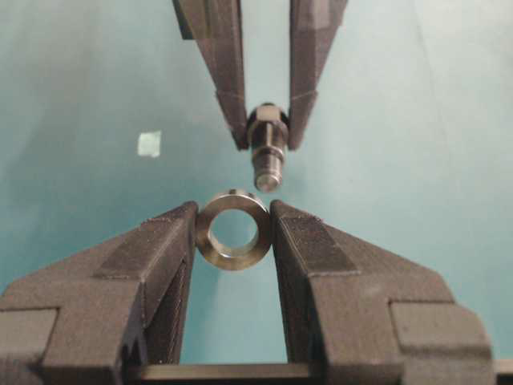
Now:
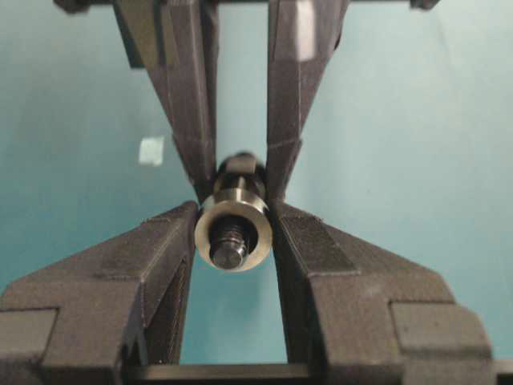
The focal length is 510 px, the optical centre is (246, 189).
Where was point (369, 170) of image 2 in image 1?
[356, 157]
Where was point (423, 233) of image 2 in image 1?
[406, 214]
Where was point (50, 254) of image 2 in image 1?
[63, 232]
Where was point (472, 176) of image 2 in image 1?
[451, 163]
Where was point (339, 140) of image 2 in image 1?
[328, 131]
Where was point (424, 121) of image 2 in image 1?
[406, 113]
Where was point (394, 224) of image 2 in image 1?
[379, 206]
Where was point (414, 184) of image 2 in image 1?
[397, 170]
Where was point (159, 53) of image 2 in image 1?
moved
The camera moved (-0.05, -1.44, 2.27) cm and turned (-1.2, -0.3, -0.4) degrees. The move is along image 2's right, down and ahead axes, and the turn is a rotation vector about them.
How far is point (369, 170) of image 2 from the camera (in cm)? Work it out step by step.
Match in image 1: (356, 157)
Lens distortion: small
Without the rotation = (356, 157) rotated by (1.2, 0.3, 0.4) degrees = (359, 147)
Shift in y = 147 − 170 = -23 px
Pixels from centre = 147 − 189 = -42 px
Depth = (focal length × move down − pixels from centre × move ahead) ÷ shift = (510 × (-1.44) − (-42) × 2.27) ÷ (-23) = (-734.4 − (-95.34)) ÷ (-23) = -639.06 ÷ (-23) = 27.8 cm
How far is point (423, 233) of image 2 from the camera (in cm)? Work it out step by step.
Match in image 1: (406, 214)
Lens distortion: small
Without the rotation = (406, 214) rotated by (1.2, 0.3, 0.4) degrees = (409, 204)
Shift in y = 204 − 233 = -29 px
Pixels from centre = 204 − 189 = 15 px
Depth = (focal length × move down − pixels from centre × move ahead) ÷ shift = (510 × (-1.44) − 15 × 2.27) ÷ (-29) = (-734.4 − 34.05) ÷ (-29) = -768.45 ÷ (-29) = 26.5 cm
